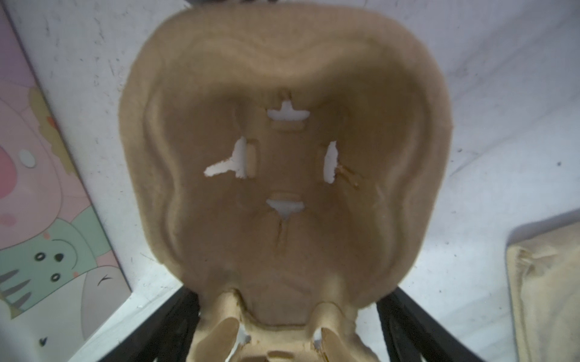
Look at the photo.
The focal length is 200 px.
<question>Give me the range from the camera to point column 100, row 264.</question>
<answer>Around 13.2 centimeters.</answer>
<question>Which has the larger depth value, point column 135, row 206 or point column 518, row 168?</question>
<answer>Point column 135, row 206.</answer>
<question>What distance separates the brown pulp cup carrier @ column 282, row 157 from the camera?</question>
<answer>Around 10.9 centimeters.</answer>
